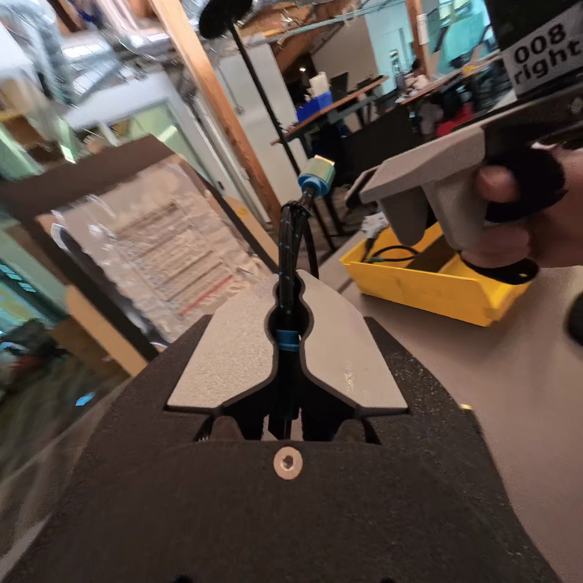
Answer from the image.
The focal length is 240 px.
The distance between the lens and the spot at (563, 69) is 5.7 inches.
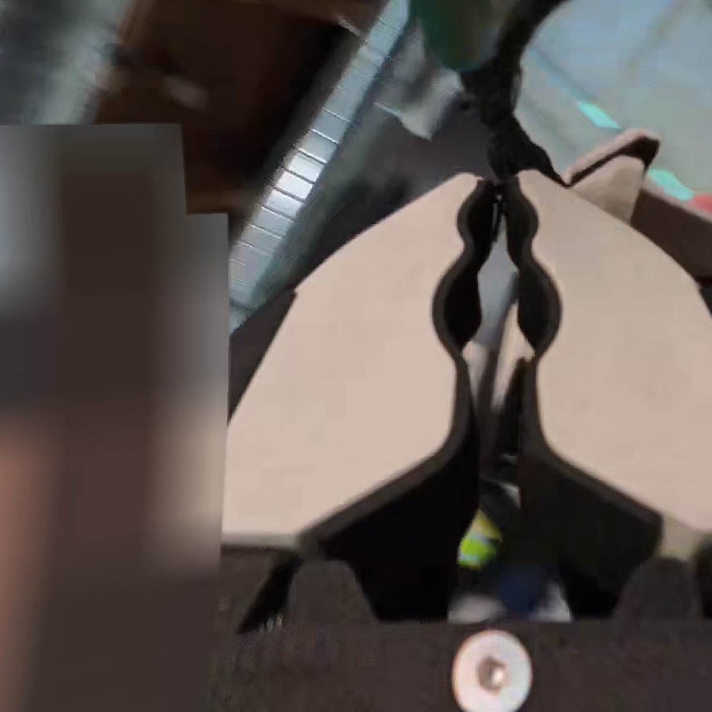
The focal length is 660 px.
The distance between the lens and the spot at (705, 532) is 2.5 inches.
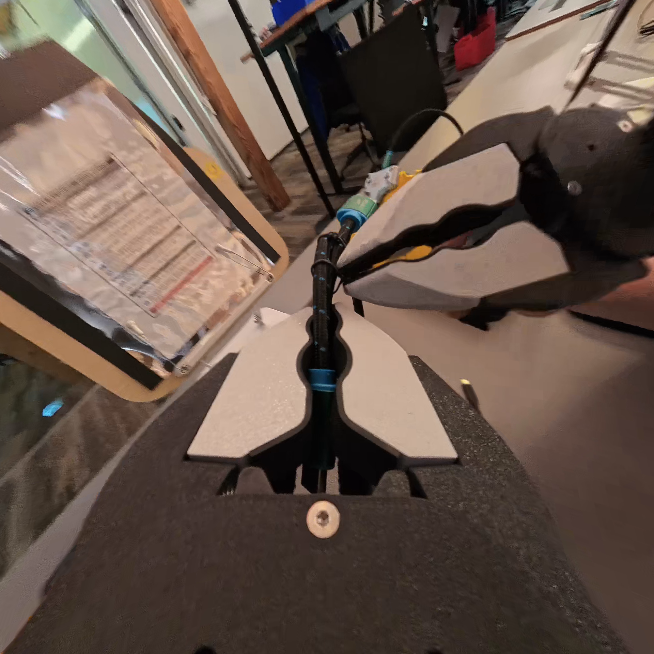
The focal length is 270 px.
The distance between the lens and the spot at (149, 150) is 14.8 inches.
